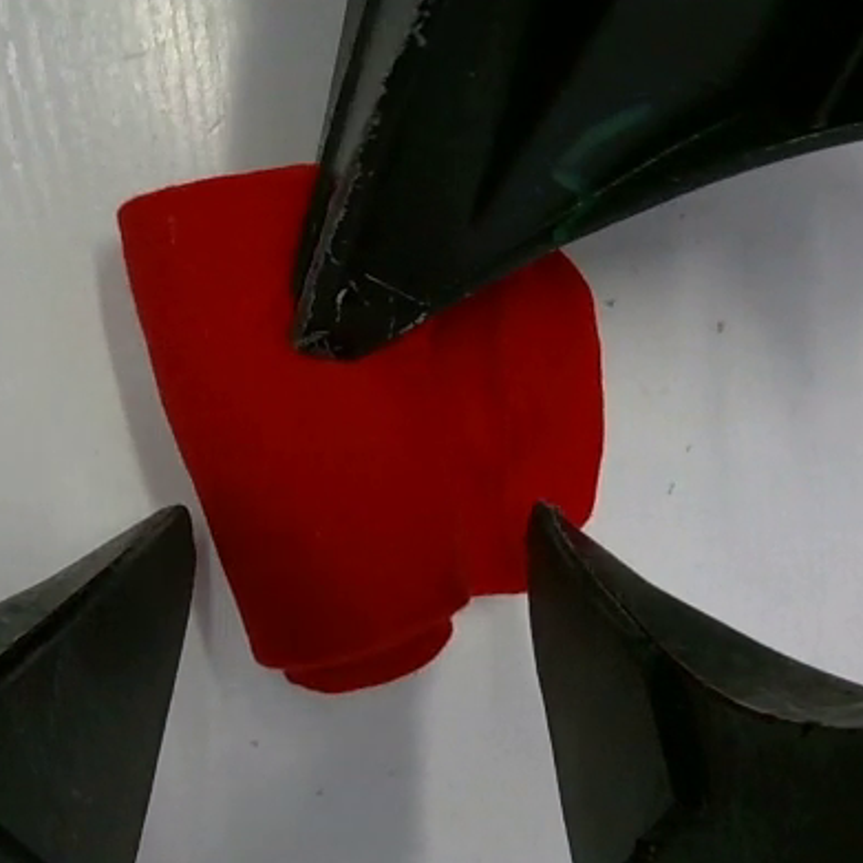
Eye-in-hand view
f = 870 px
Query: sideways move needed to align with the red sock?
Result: right by 0.3 cm
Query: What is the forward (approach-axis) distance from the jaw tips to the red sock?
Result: 0.6 cm
